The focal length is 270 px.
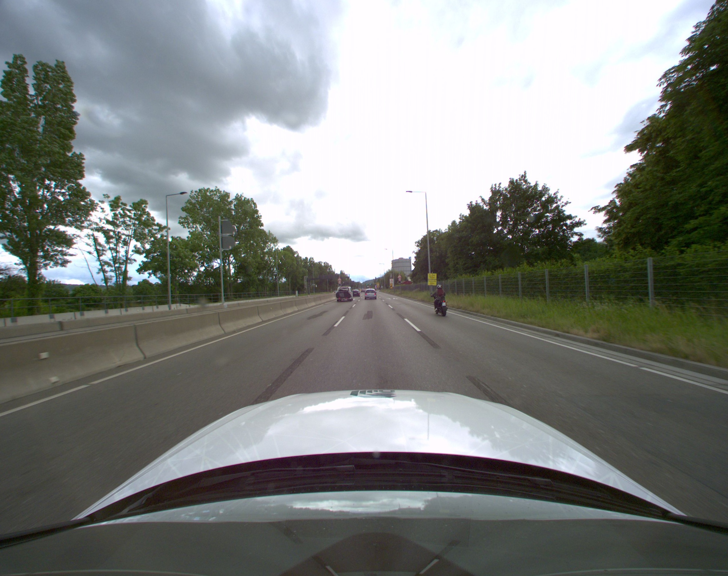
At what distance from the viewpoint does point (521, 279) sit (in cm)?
1806

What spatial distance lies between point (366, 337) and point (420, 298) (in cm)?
2324

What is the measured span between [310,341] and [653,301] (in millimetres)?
10717

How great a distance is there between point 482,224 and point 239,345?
32.3m

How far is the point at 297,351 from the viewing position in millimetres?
6697

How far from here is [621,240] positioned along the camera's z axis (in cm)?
1528

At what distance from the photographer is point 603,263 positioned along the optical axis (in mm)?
11955

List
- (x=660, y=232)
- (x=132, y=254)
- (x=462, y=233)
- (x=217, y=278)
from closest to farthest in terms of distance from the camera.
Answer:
(x=660, y=232) < (x=132, y=254) < (x=462, y=233) < (x=217, y=278)

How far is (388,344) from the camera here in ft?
24.1

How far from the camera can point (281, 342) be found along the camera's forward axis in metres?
7.98

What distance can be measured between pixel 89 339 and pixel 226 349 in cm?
260

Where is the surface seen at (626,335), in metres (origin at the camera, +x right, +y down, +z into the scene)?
(6.07, 1.14, 6.41)

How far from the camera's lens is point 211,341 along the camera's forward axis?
8.35 metres

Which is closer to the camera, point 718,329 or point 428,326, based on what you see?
point 718,329

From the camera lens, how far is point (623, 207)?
1499cm

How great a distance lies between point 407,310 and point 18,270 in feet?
88.7

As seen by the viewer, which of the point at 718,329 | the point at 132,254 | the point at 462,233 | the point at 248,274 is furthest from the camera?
the point at 248,274

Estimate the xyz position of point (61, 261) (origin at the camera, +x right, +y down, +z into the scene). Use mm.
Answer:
(-22650, -1806, 20037)

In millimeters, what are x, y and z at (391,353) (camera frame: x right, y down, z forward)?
(523, 1542, 6364)

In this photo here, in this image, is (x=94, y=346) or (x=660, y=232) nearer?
(x=94, y=346)

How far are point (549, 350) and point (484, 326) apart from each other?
400 centimetres

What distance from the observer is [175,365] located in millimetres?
5599

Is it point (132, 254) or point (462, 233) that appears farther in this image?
point (462, 233)
